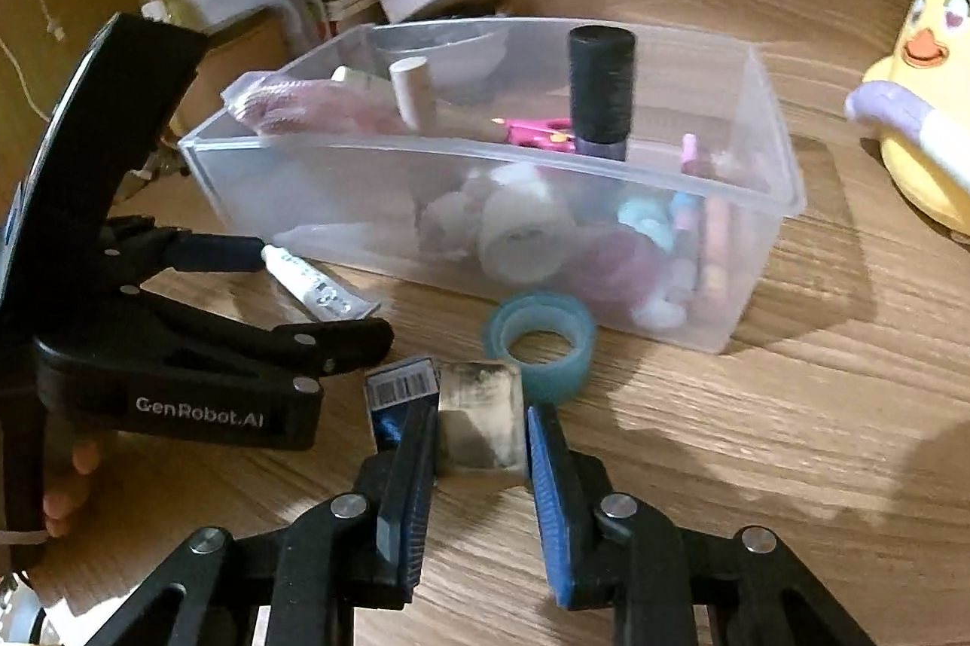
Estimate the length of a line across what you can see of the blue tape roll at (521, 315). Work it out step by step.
Physical size ≈ 3.7 cm
Edge pixels: (484, 348), (593, 348)
Apparent size = 593 - 484 = 109 px
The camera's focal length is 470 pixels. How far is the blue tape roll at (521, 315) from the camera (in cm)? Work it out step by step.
Depth = focal length · physical size / apparent size = 470 · 3.7 / 109 = 16.0 cm
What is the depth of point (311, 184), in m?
0.175
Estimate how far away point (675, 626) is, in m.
0.046
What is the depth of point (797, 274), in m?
0.175
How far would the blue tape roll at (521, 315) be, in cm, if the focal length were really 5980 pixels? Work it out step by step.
Depth = focal length · physical size / apparent size = 5980 · 3.7 / 109 = 203.0 cm
